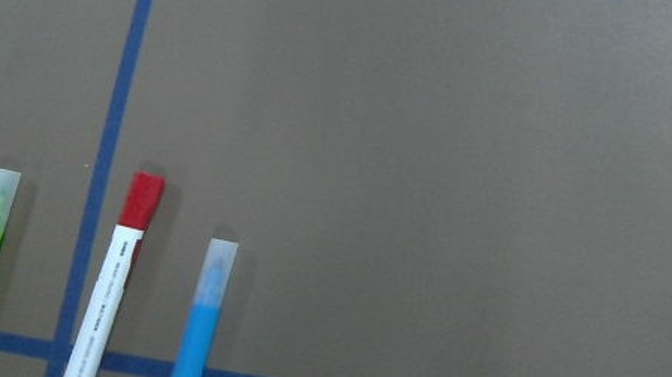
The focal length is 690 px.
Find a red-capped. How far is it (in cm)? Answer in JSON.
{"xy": [145, 189], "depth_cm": 38.7}
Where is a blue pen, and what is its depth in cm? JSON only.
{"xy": [205, 311], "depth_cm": 36.7}
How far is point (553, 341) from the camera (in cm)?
35.7
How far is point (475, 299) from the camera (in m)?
0.366
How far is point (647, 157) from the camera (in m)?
0.373
